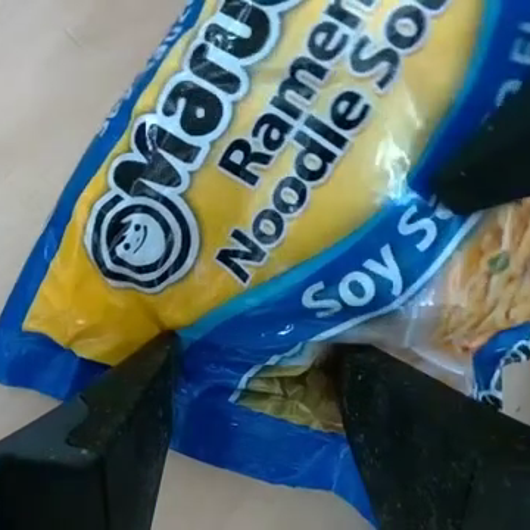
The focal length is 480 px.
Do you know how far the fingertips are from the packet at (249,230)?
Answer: 0.035 meters in a straight line.
